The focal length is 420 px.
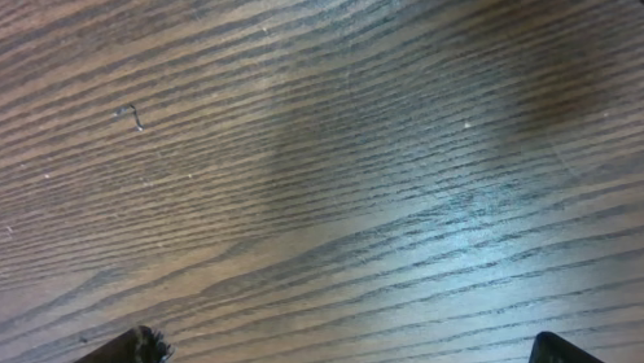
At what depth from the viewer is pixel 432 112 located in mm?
121

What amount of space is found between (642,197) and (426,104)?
6.9 cm

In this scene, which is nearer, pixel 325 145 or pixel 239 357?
pixel 325 145

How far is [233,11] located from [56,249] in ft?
0.455

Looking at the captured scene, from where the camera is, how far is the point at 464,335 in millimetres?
157

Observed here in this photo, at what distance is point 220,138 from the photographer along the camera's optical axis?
0.469ft

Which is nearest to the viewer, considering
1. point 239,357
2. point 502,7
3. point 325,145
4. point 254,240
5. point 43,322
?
point 502,7

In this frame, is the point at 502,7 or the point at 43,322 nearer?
the point at 502,7

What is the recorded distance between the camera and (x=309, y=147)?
0.447 ft

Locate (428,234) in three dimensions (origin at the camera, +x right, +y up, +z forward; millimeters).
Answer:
(36, -18, 140)

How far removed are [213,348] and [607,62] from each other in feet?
0.624

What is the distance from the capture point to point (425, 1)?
0.108 m

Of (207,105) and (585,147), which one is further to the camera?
(207,105)

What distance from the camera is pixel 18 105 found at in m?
0.158

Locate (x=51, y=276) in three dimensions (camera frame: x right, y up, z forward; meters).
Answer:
(-0.125, -0.044, 0.202)

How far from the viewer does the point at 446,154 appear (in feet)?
0.411

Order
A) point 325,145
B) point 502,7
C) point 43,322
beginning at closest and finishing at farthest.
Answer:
1. point 502,7
2. point 325,145
3. point 43,322

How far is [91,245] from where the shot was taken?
0.184 metres

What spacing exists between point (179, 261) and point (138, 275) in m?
0.025

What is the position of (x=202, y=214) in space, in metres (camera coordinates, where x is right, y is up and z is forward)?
(-0.044, -0.013, 0.161)

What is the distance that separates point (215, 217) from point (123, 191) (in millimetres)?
37

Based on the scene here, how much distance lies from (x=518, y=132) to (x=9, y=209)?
0.202 meters

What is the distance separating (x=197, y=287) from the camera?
0.180 m
